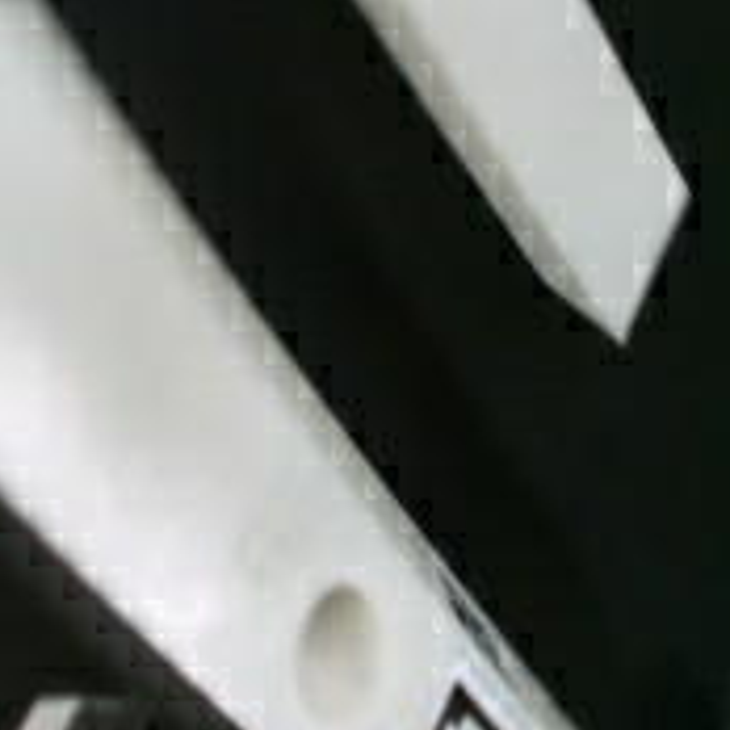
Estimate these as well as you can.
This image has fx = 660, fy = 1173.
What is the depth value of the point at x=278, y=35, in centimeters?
12.8 cm
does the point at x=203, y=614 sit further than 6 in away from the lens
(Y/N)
N
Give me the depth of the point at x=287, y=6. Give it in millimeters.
127 mm
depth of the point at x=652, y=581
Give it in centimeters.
17.4 cm
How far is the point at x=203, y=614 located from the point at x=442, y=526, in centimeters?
6.3 cm
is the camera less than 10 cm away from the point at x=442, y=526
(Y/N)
N
